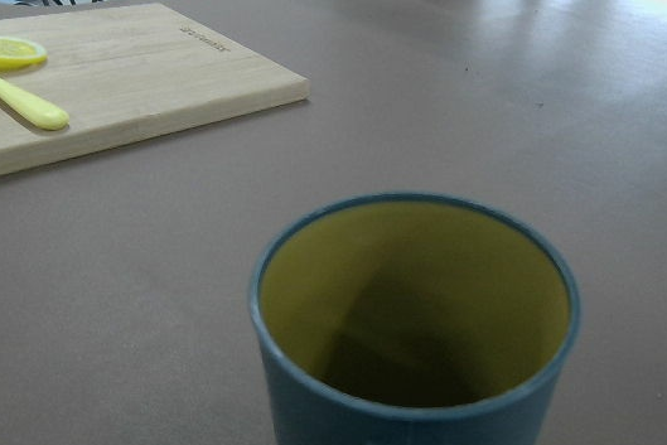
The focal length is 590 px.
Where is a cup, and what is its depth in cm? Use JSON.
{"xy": [415, 315], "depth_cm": 19.9}
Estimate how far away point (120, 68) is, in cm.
45.5
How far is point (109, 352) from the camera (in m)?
0.25
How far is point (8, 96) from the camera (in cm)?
38.0
